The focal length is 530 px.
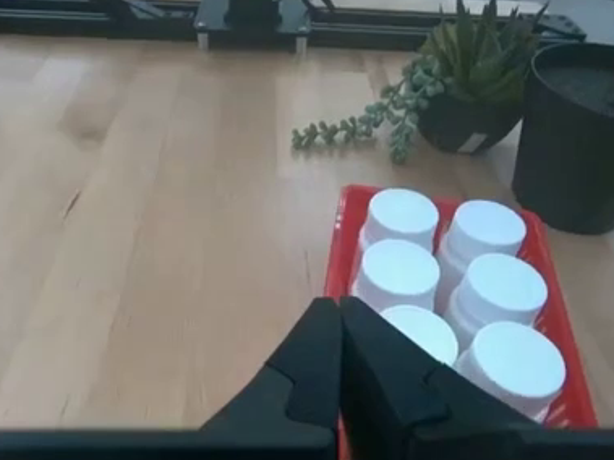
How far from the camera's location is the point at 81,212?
0.36 metres

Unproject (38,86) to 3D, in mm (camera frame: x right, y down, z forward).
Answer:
(-254, -135, 489)

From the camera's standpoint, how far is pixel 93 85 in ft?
1.64

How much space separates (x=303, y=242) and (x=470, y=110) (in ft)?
0.55

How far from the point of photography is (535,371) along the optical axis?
203 mm

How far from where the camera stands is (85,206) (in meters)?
0.36

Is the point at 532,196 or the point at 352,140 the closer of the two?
the point at 532,196

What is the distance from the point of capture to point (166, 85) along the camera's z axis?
0.51 meters

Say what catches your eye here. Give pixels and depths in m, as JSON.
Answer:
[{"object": "bottles", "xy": [467, 285], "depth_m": 0.243}]

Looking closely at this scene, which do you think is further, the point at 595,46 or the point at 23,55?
the point at 23,55

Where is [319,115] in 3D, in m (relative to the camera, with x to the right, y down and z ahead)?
(0.011, -0.104, 0.485)

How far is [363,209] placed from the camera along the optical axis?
0.31 m

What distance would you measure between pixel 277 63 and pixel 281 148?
0.530 ft

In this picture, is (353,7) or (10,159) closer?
(10,159)

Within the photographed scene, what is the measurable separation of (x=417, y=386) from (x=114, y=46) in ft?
1.91

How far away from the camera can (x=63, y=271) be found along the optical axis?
31.9cm

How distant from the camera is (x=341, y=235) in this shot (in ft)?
0.94

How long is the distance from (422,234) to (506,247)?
4.1 centimetres
